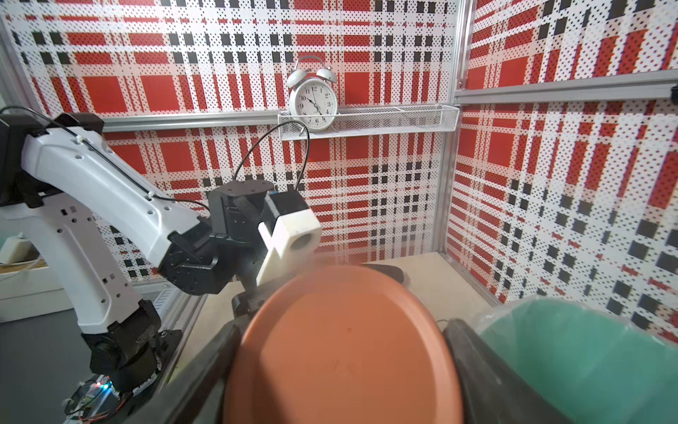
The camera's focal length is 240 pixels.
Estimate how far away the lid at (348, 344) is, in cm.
8.0
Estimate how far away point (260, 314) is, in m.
0.087
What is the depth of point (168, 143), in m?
0.597
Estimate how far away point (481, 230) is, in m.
0.665
